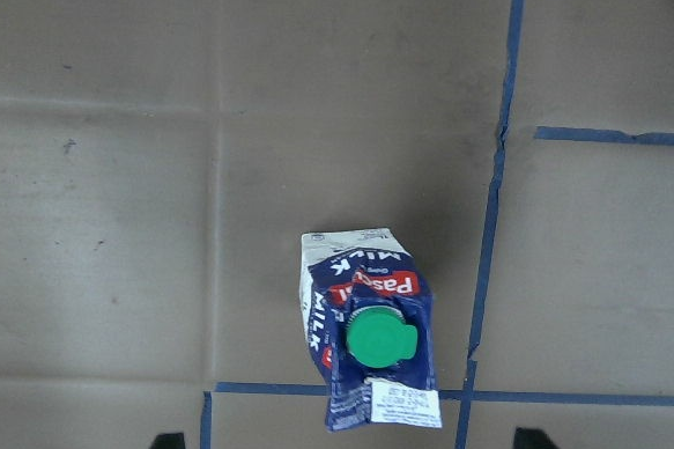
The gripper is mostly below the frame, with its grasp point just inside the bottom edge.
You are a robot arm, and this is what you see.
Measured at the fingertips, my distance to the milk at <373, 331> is 12.0 cm.
